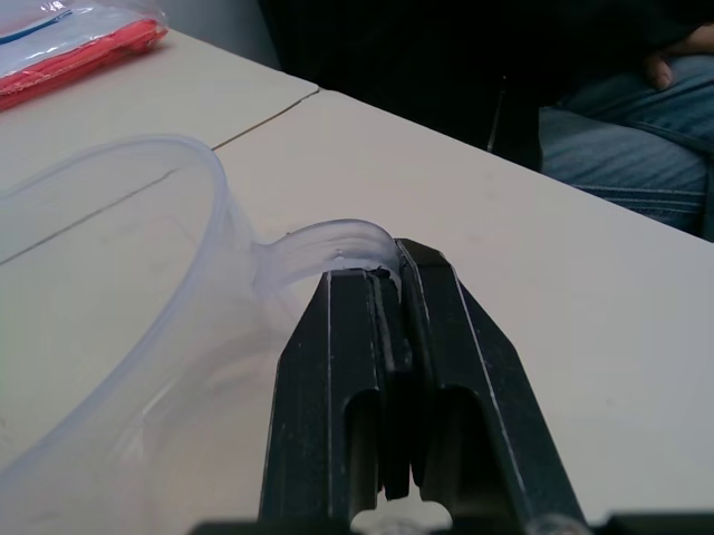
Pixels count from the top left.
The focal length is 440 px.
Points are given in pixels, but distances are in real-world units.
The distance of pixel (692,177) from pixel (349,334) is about 698 mm.
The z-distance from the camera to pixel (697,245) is 178 mm.
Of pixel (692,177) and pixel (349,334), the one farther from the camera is pixel (692,177).
